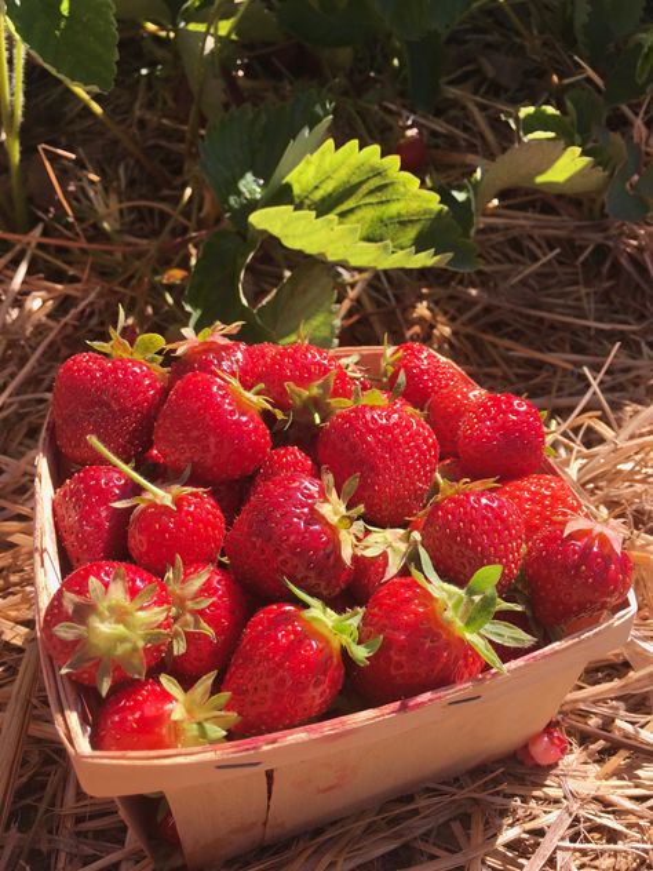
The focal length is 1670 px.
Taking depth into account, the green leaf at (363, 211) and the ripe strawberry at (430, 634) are 8.9 inches apart.
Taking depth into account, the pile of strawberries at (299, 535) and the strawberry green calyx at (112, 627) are 2.1 inches apart.
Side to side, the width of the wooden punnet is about 4.9 inches.
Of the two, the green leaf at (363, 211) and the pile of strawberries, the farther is the green leaf.
